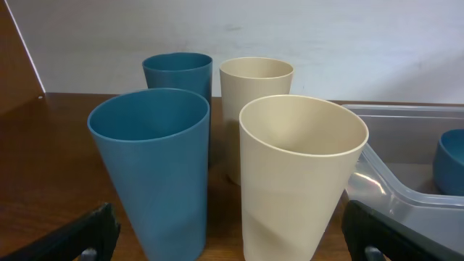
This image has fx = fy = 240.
Which of the gripper's sides, left or right, faces the blue cup at x=147, y=125 from the wrist camera's view?
=> left
Someone who gets it wrong says the blue cup at x=147, y=125 is on which side of the gripper in the camera view, left or right?
=> right
